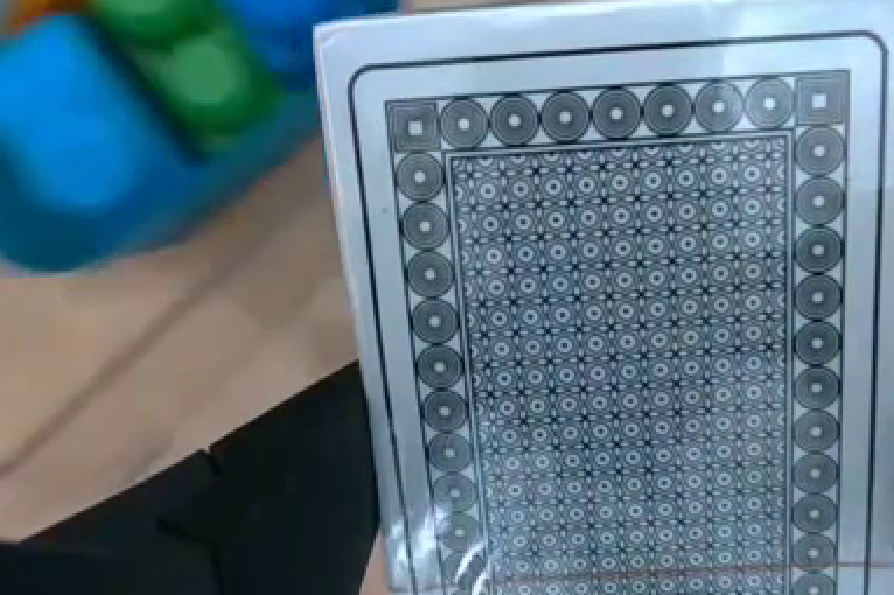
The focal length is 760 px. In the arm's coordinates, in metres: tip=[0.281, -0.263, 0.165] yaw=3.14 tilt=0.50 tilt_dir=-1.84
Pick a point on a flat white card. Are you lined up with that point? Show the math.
Flat white card: pixel (629, 299)
Spot straight below the gripper: (623, 385)
Offset right in the image: about -0.005 m
Offset up in the image: about 0.011 m
Image right, in the arm's axes = (cos(yaw), sin(yaw)) = (cos(3.14), sin(3.14)) = (-1.000, 0.002)
Image up, in the arm's axes = (-sin(yaw), cos(yaw)) = (-0.002, -1.000)
Move = offset right * image right + offset up * image up = -0.005 * (-1.000, 0.002) + 0.011 * (-0.002, -1.000) = (0.005, -0.011) m
New position = tip + move = (0.281, -0.263) + (0.005, -0.011) = (0.286, -0.274) m
Length of the move = sqrt(0.005^2 + (-0.011)^2) = 0.012 m
Lined up (within 0.02 m)? 0.012 < 0.02, so yes
